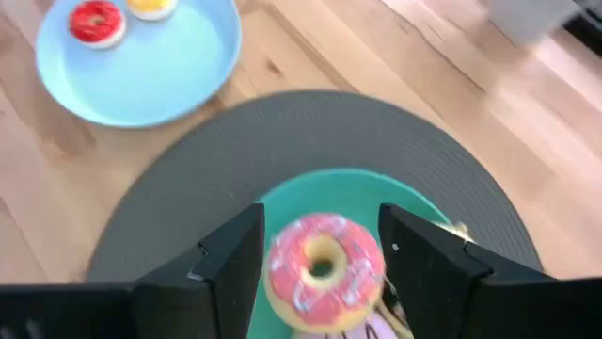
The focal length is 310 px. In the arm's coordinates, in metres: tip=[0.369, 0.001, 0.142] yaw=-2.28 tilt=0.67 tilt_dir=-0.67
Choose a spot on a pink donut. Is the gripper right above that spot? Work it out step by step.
Pink donut: pixel (324, 266)
Going straight down, the gripper lands at: (319, 243)
Gap right in the image ~ 0.004 m
Gap up in the image ~ -0.017 m
Image right, in the arm's axes = (cos(yaw), sin(yaw)) = (cos(-2.28), sin(-2.28)) = (-0.651, -0.759)
Image up, in the arm's axes = (-sin(yaw), cos(yaw)) = (0.759, -0.651)
Move = gap right * image right + gap up * image up = 0.004 * (-0.651, -0.759) + (-0.017) * (0.759, -0.651) = (-0.016, 0.008) m
Target = tip + move = (0.369, 0.001) + (-0.016, 0.008) = (0.353, 0.009) m
Distance to move = sqrt((-0.016)**2 + 0.008**2) = 0.018 m
Lined up (within 0.02 m)? 0.018 < 0.02, so yes
